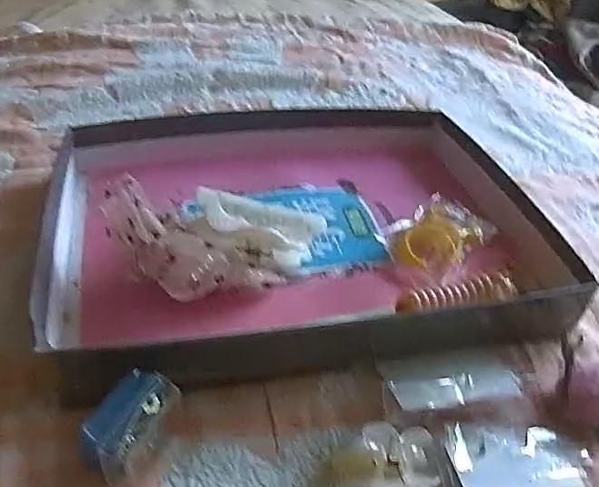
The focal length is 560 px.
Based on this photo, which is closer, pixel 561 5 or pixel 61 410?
pixel 61 410

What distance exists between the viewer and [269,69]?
604mm

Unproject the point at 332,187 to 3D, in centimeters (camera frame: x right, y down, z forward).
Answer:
(2.4, -4.1, 40.5)

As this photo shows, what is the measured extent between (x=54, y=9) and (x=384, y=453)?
880 mm

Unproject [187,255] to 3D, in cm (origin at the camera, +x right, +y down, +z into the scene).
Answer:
(-5.2, 0.5, 25.9)

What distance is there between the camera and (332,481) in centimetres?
22.9

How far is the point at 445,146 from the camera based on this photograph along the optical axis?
454 millimetres

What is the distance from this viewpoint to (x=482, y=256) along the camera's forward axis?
0.356 meters

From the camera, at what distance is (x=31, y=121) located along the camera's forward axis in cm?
46.3

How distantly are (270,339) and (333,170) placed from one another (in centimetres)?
21.2

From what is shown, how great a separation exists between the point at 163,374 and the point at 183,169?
0.205 meters

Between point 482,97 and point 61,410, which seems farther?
point 482,97

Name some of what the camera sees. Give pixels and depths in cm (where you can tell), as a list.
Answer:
- small blue box (127, 425): 20.5 cm
- orange spiral tie (455, 297)
- pink pom-pom (592, 387): 25.4 cm
- earring card (519, 464): 23.1 cm
- pink floor (245, 319)

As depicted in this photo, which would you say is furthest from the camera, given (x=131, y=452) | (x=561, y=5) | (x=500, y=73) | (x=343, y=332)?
(x=561, y=5)

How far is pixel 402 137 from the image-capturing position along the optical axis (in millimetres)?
460

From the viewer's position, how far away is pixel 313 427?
25.0cm

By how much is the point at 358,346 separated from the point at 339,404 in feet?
0.098

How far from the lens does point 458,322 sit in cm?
27.1
